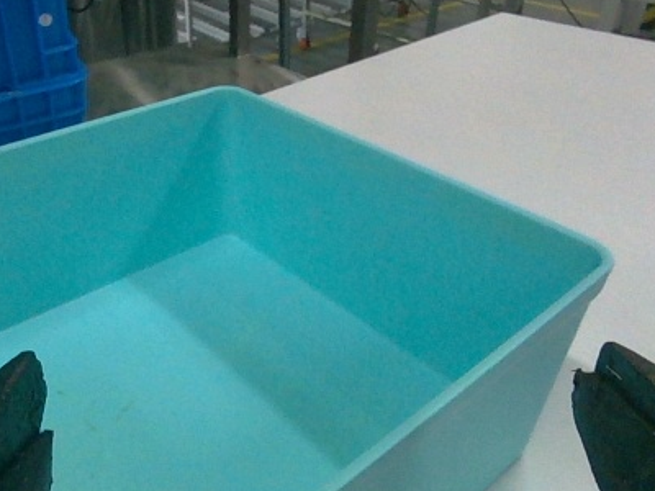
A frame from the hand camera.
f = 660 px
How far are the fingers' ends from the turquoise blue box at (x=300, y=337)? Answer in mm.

around 245 mm

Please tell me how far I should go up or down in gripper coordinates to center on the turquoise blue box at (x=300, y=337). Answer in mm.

160 mm down

